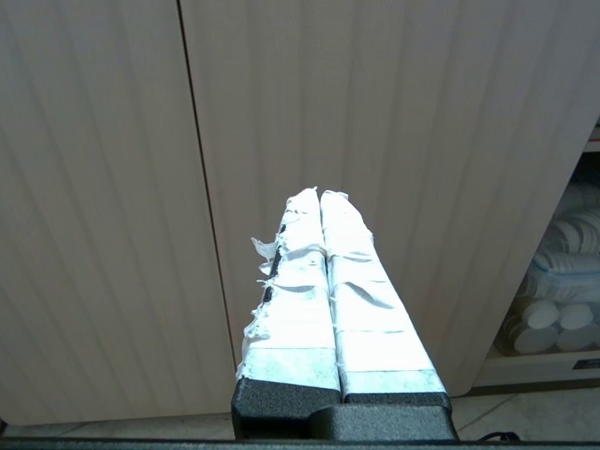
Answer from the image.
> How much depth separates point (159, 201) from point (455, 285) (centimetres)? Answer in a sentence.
Point (455, 285) sits deeper in the scene than point (159, 201), by 13.4 cm.
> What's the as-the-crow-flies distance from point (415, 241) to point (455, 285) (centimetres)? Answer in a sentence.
distance from point (415, 241) to point (455, 285) is roughly 11.2 cm
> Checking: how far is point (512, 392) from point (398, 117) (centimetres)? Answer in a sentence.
The segment joining point (512, 392) and point (398, 117) has a length of 68.2 cm.
